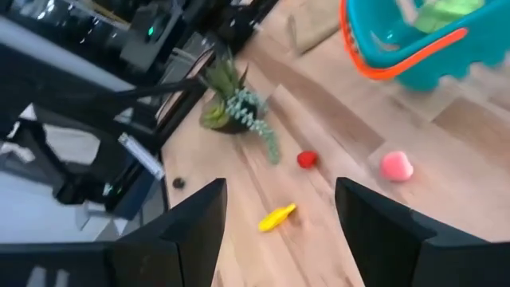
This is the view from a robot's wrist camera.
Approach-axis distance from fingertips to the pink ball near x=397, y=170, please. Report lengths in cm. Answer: about 13.7 cm
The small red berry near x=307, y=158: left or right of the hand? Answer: right
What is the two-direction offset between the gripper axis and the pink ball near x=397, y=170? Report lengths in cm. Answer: right by 12.7 cm and down by 6.0 cm
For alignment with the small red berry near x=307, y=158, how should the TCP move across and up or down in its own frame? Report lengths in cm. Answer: right by 5.2 cm and down by 8.5 cm
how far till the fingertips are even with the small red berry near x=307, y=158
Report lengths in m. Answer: about 0.225 m
